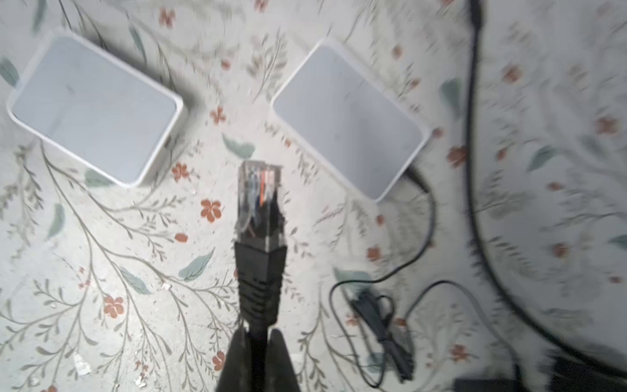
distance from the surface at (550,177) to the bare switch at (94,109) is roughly thirty-six centimetres
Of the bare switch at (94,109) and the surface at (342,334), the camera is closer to the bare switch at (94,109).
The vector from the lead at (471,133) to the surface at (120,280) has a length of twenty-nine centimetres.
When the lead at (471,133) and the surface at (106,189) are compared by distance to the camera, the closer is the surface at (106,189).
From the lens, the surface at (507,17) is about twenty-seven centimetres away.
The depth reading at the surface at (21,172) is eighteen centimetres.
